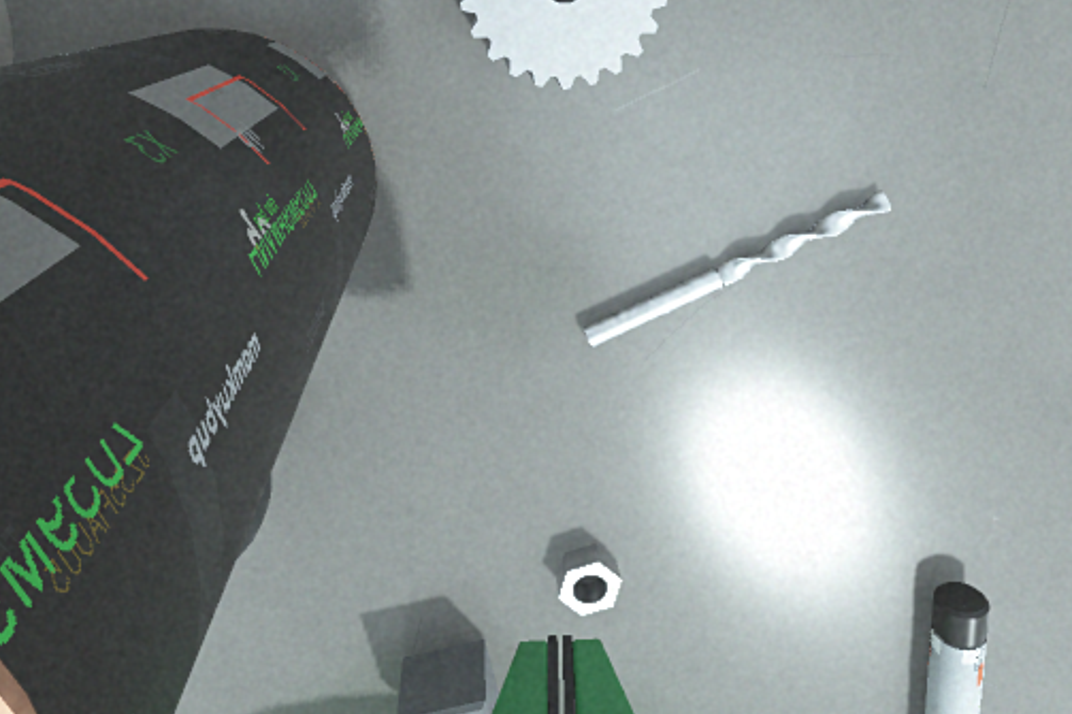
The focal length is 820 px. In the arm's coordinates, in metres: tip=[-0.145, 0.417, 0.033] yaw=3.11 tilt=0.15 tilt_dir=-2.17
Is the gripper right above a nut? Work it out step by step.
Nut: at (589, 591)
Spot straight below the gripper: (531, 446)
Gap right in the image ≈ 0.012 m
Gap up in the image ≈ -0.039 m
Image right, in the arm's axes = (cos(yaw), sin(yaw)) = (cos(3.11), sin(3.11)) = (-1.000, 0.032)
Image up, in the arm's axes = (-sin(yaw), cos(yaw)) = (-0.032, -1.000)
Move = gap right · image right + gap up · image up = 0.012 · (-1.000, 0.032) + (-0.039) · (-0.032, -1.000) = (-0.011, 0.039) m
New position = tip + move = (-0.145, 0.417) + (-0.011, 0.039) = (-0.156, 0.456) m
Distance to move = √((-0.011)² + 0.039²) = 0.041 m
Lined up (within 0.02 m)? 0.041 ≥ 0.02, so no
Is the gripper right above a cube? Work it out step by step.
Cube: at (446, 702)
Spot straight below the gripper: (531, 446)
Gap right in the image ≈ -0.021 m
Gap up in the image ≈ -0.053 m
Image right, in the arm's axes = (cos(yaw), sin(yaw)) = (cos(3.11), sin(3.11)) = (-1.000, 0.032)
Image up, in the arm's axes = (-sin(yaw), cos(yaw)) = (-0.032, -1.000)
Move = gap right · image right + gap up · image up = -0.021 · (-1.000, 0.032) + (-0.053) · (-0.032, -1.000) = (0.023, 0.052) m
New position = tip + move = (-0.145, 0.417) + (0.023, 0.052) = (-0.122, 0.469) m
Distance to move = √(0.023² + 0.052²) = 0.057 m
Lined up (within 0.02 m)? 0.057 ≥ 0.02, so no
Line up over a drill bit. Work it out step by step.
Drill bit: at (725, 273)
Spot straight below the gripper: (531, 446)
Gap right in the image ≈ 0.041 m
Gap up in the image ≈ 0.039 m
Image right, in the arm's axes = (cos(yaw), sin(yaw)) = (cos(3.11), sin(3.11)) = (-1.000, 0.032)
Image up, in the arm's axes = (-sin(yaw), cos(yaw)) = (-0.032, -1.000)
Move = gap right · image right + gap up · image up = 0.041 · (-1.000, 0.032) + 0.039 · (-0.032, -1.000) = (-0.042, -0.038) m
New position = tip + move = (-0.145, 0.417) + (-0.042, -0.038) = (-0.187, 0.379) m
Distance to move = √((-0.042)² + (-0.038)²) = 0.057 m
Lined up before moving (within 0.02 m)? 0.057 ≥ 0.02, so no
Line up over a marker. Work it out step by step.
Marker: at (955, 672)
Spot straight below the gripper: (531, 446)
Gap right in the image ≈ 0.101 m
Gap up in the image ≈ -0.066 m
Image right, in the arm's axes = (cos(yaw), sin(yaw)) = (cos(3.11), sin(3.11)) = (-1.000, 0.032)
Image up, in the arm's axes = (-sin(yaw), cos(yaw)) = (-0.032, -1.000)
Move = gap right · image right + gap up · image up = 0.101 · (-1.000, 0.032) + (-0.066) · (-0.032, -1.000) = (-0.099, 0.069) m
New position = tip + move = (-0.145, 0.417) + (-0.099, 0.069) = (-0.244, 0.486) m
Distance to move = √((-0.099)² + 0.069²) = 0.121 m
Lined up before moving (within 0.02 m)? 0.121 ≥ 0.02, so no
